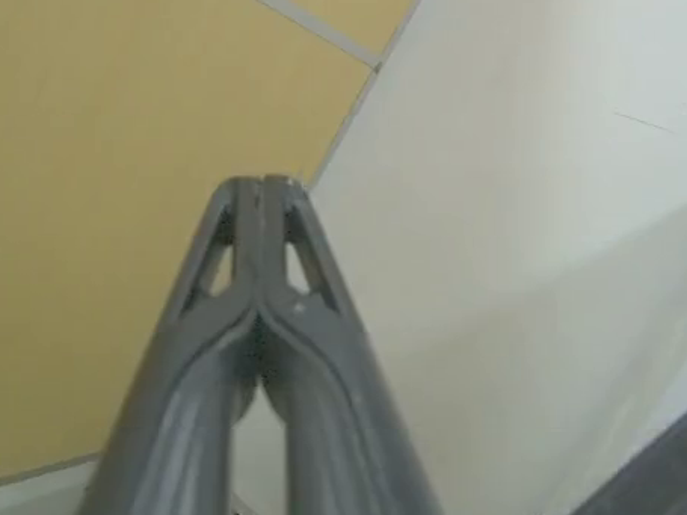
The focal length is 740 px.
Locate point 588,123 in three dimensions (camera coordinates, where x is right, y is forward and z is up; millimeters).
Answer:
(341, 1060, 190)

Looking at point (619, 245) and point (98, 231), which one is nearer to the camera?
point (98, 231)

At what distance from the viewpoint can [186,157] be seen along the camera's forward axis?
89.7cm

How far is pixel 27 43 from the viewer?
2.082ft

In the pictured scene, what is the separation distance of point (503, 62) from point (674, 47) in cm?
22.8

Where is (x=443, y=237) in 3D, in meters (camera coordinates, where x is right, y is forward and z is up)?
(0.145, 1.137, 0.031)

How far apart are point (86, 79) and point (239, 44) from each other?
8.45 inches

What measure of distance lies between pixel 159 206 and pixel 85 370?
0.245 m

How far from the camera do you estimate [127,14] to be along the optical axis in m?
0.706

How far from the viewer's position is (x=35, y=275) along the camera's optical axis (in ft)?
2.648

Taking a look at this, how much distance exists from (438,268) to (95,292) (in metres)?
0.506

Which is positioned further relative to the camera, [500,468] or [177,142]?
[500,468]

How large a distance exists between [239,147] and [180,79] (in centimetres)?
17.1

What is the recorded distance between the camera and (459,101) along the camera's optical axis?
112.8cm

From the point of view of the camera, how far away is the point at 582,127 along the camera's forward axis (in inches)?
41.86

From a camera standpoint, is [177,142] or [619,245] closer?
[177,142]

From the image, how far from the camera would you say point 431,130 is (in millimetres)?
1144

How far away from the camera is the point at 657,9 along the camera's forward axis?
1021 millimetres

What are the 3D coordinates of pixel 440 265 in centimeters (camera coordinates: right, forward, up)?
(14.0, 113.9, -0.9)

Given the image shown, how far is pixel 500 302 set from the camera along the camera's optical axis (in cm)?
110.7

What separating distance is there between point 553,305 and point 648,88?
1.072ft
